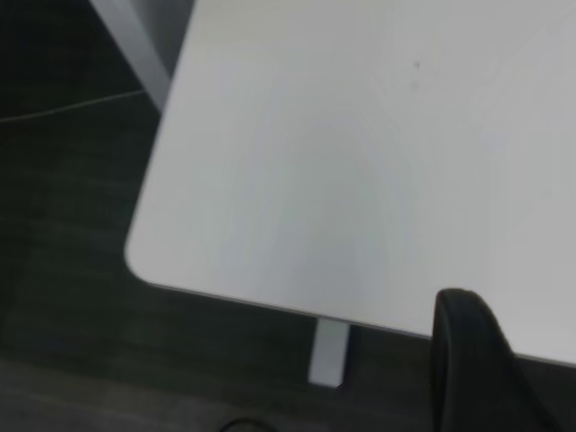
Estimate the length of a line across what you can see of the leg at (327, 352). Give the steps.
Real size ≈ 7.6 cm
Opposite edges: (312, 350), (345, 355)
Apparent size = sqrt((345 - 312)^2 + (355 - 350)^2) = 33 px
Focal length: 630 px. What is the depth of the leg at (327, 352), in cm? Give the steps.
Depth = focal length * real size / apparent size = 630 * 7.6 / 33 = 145.1 cm
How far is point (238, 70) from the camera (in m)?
0.604
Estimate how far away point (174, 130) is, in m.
0.589
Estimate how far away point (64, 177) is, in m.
1.709
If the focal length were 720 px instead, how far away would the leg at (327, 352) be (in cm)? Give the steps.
Depth = focal length * real size / apparent size = 720 * 7.6 / 33 = 165.8 cm
